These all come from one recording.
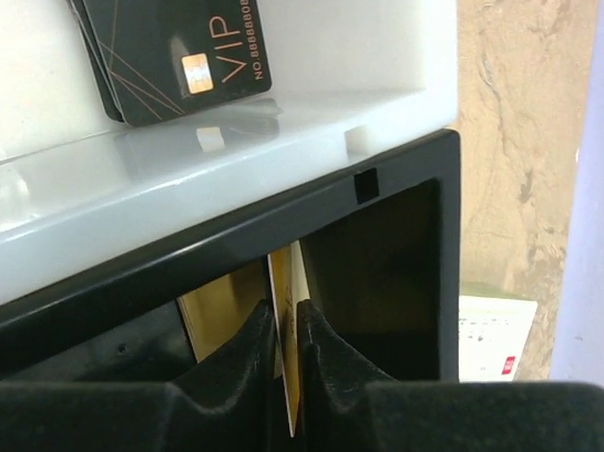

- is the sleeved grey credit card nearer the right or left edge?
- left
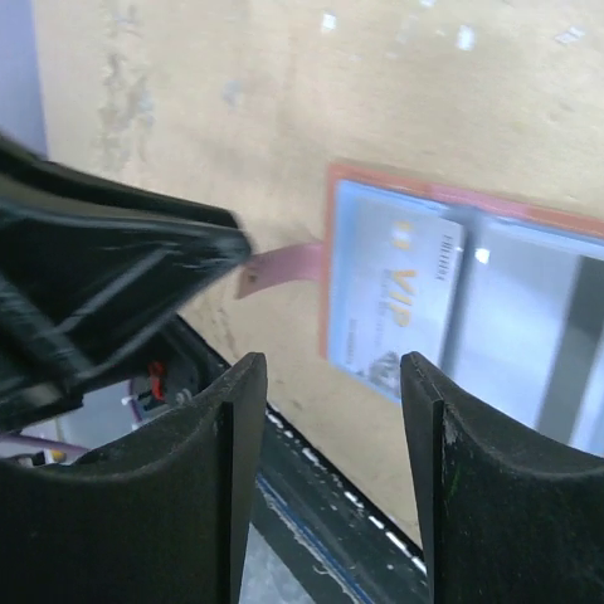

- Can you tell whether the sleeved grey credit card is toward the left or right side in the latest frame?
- right
